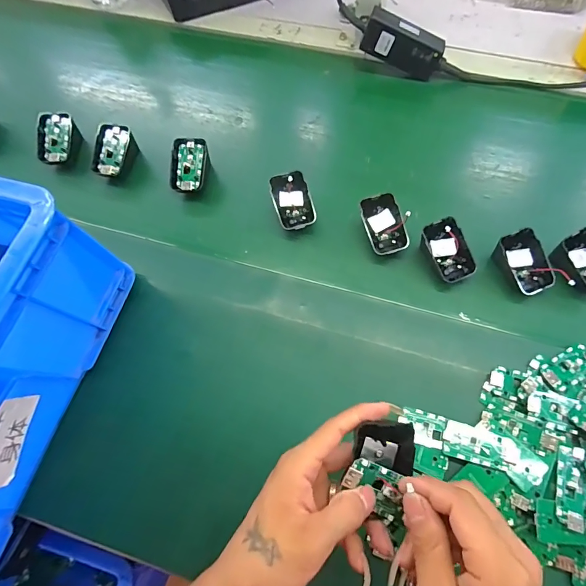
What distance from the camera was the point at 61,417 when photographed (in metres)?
0.401

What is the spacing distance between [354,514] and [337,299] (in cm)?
22.6

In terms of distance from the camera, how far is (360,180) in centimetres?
49.4

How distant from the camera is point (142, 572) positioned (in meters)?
0.499

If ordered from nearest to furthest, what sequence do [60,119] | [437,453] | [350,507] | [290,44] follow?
[350,507] < [437,453] < [60,119] < [290,44]

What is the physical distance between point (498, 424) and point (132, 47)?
0.939 meters

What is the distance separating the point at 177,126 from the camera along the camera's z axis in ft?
1.887

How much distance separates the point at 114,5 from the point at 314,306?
0.702 metres

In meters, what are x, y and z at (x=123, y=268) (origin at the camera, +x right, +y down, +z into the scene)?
(-0.179, -0.027, 0.428)

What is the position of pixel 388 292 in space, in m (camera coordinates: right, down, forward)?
(0.113, 0.000, 0.423)

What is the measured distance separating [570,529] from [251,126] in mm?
586

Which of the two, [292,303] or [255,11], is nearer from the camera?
[292,303]

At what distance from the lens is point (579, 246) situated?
1.236ft

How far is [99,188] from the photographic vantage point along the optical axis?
0.554 meters

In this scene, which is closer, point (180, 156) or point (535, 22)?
point (180, 156)

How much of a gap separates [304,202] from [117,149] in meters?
0.266

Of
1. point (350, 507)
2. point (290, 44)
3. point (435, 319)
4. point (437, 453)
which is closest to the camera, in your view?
point (350, 507)

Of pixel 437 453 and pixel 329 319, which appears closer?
pixel 437 453

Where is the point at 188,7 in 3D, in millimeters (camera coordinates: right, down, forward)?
(-169, -480, 652)

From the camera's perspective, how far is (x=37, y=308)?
34.2cm

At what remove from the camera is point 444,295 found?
414 millimetres

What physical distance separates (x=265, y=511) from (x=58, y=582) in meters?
0.574

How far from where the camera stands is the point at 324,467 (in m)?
0.282
